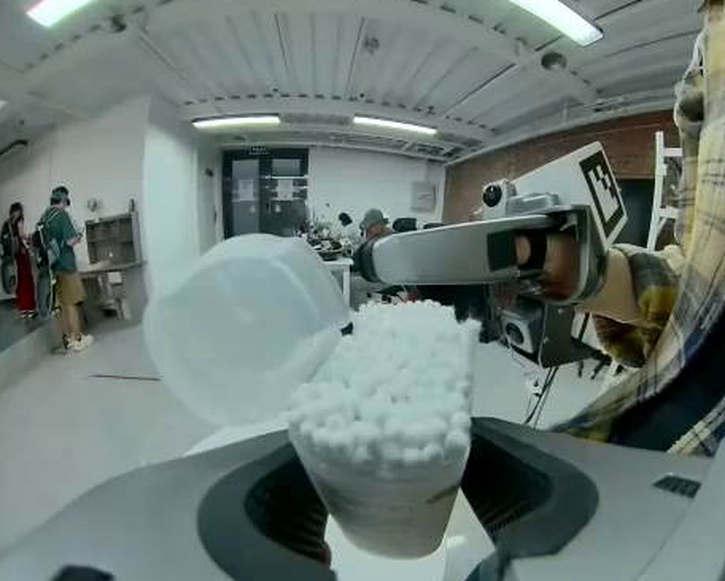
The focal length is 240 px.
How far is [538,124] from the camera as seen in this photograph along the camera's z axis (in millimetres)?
2428

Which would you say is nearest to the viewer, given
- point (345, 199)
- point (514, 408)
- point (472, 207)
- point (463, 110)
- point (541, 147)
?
point (514, 408)

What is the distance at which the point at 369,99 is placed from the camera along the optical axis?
2.99 metres

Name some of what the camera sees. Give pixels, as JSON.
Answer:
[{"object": "container", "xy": [390, 457]}]

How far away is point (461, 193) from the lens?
4437 millimetres

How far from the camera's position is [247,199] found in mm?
4929

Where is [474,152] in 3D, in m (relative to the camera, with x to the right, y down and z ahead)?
(1.992, -2.602, 3.827)

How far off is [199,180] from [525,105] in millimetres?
5112

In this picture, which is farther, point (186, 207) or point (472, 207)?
point (472, 207)

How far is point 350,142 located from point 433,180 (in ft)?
6.53

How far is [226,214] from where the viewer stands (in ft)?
16.10

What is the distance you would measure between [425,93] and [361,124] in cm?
141.9

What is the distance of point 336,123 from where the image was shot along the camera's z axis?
3712mm

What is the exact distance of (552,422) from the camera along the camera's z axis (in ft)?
3.77

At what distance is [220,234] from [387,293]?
4052mm

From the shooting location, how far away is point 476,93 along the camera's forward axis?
2047 millimetres

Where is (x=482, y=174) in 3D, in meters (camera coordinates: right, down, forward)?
(2.108, -2.144, 3.801)

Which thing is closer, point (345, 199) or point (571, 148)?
point (571, 148)
